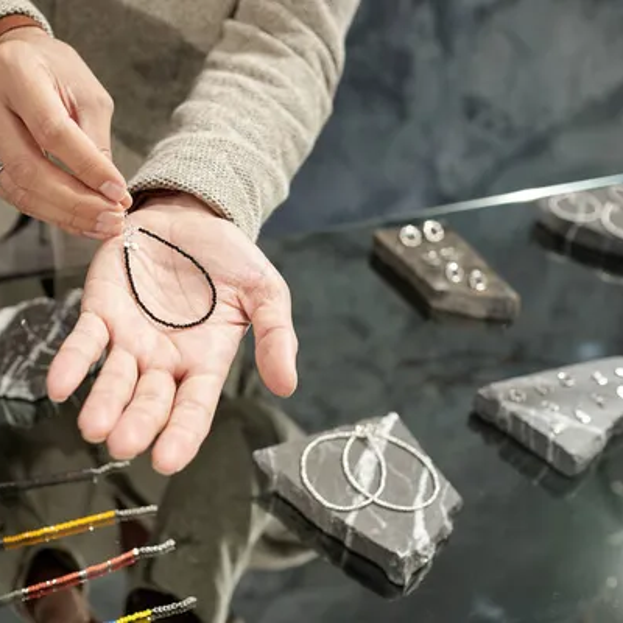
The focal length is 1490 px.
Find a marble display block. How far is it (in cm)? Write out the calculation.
Location: (371, 520)
Edges: (257, 450), (446, 538)
Apparent size = sqrt((446 - 257)^2 + (538 - 450)^2) = 208 px
True size: about 10.9 cm
Depth = focal length * true size / apparent size = 1490 * 10.9 / 208 = 78.1 cm
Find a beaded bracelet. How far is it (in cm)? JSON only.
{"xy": [7, 544], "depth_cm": 75.5}
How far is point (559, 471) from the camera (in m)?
0.842
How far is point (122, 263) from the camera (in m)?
0.760
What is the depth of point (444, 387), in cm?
90.3
